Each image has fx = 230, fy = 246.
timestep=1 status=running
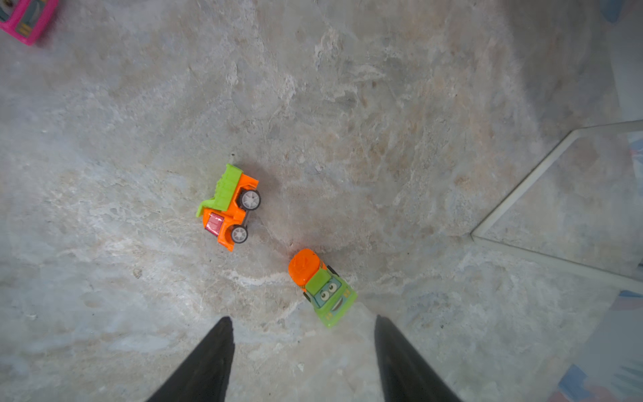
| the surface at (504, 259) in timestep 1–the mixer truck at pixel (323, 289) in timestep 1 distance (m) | 0.262 |
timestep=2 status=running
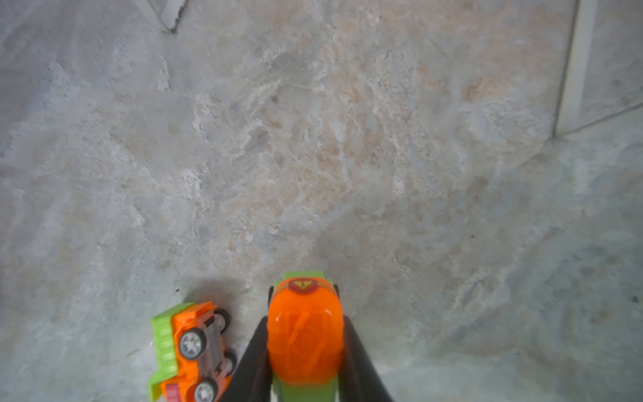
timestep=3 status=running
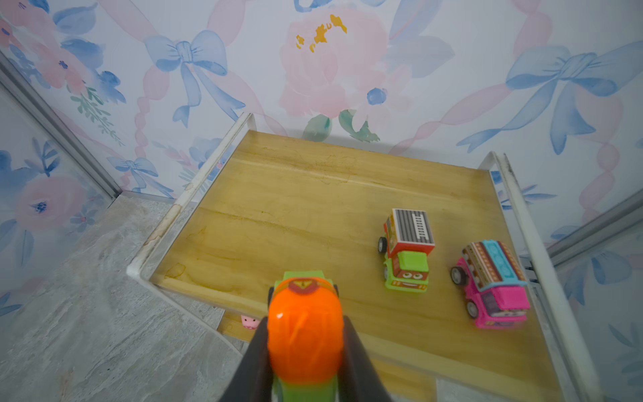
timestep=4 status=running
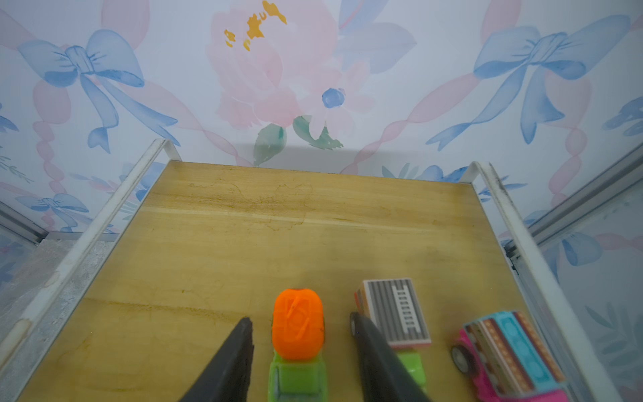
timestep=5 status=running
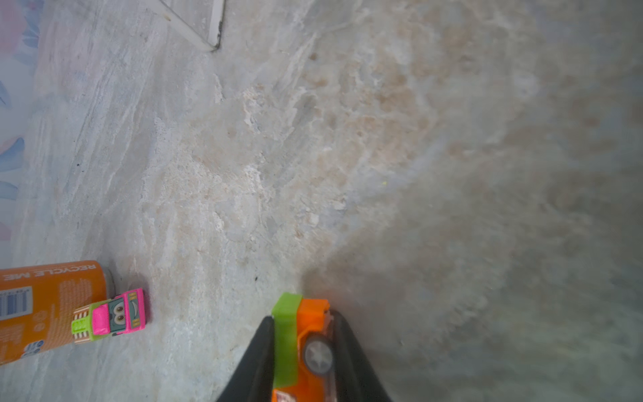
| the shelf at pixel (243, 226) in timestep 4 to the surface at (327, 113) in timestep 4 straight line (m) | 0.217 |
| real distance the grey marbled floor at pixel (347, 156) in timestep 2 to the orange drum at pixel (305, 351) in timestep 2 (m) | 0.110 |
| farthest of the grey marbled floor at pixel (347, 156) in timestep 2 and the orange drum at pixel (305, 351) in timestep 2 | grey marbled floor |
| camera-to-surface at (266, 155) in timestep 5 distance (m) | 0.144 |
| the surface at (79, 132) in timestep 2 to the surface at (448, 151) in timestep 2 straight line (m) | 0.250 |
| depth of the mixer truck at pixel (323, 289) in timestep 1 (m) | 0.154 |
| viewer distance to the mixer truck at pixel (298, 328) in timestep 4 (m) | 0.106 |
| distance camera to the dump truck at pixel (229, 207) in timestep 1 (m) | 0.147 |
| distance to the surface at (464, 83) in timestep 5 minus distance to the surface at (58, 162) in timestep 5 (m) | -0.225 |
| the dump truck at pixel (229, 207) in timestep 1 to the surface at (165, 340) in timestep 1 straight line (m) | 0.109 |
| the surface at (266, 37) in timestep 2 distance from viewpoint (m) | 0.161 |
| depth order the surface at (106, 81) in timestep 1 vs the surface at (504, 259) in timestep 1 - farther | surface at (504, 259) in timestep 1 |
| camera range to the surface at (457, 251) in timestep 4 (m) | 0.168 |
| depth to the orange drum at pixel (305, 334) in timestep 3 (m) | 0.070 |
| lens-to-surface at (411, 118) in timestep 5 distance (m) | 0.105 |
